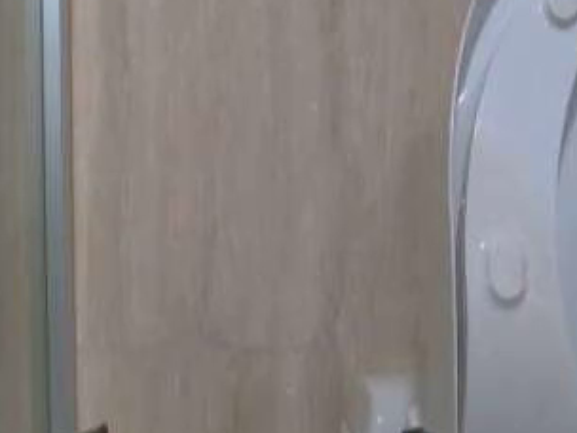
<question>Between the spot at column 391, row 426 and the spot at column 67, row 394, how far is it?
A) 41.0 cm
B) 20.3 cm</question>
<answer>A</answer>
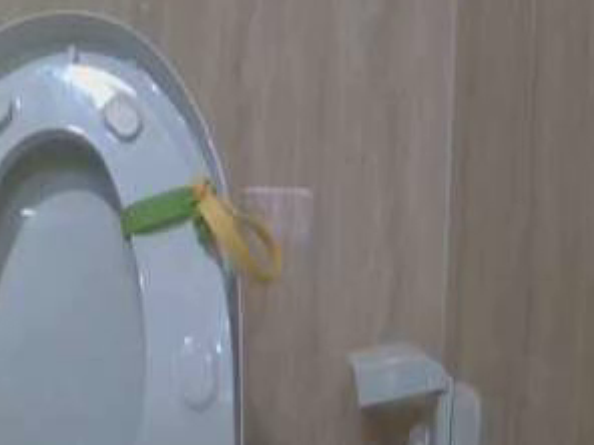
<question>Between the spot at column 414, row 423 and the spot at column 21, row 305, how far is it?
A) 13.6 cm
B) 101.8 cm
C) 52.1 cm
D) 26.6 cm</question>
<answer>C</answer>
